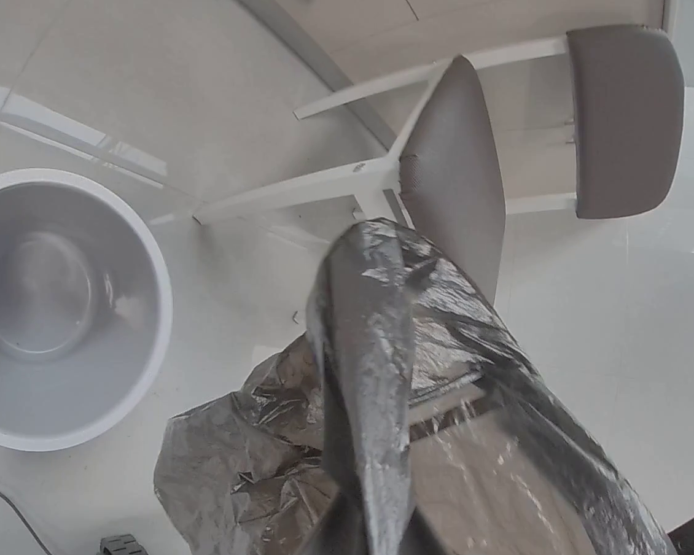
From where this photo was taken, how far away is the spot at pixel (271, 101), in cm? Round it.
68 cm
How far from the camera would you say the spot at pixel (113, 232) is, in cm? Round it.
28 cm
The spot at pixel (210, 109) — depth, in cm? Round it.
56 cm
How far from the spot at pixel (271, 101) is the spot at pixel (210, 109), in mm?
165 mm
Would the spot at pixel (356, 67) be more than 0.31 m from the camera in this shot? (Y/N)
Y
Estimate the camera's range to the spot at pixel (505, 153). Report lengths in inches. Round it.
34 in
